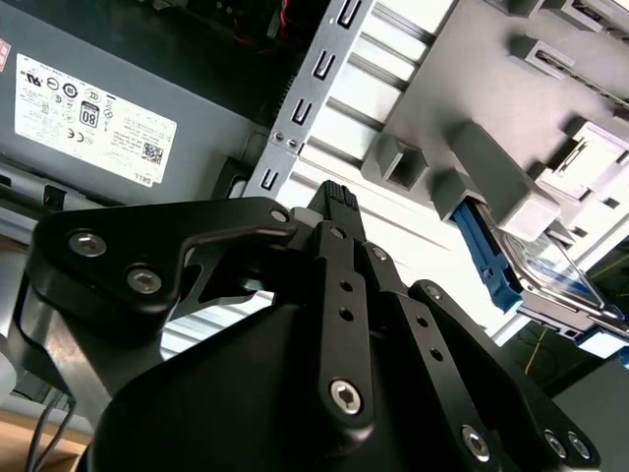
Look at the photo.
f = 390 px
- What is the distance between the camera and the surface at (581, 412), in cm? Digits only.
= 166.6
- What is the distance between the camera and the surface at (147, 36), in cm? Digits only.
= 22.0
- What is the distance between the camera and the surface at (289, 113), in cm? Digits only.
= 17.4
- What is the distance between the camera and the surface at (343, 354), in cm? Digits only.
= 7.3
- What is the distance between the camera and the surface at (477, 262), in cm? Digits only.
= 29.3
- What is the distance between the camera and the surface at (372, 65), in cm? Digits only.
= 32.3
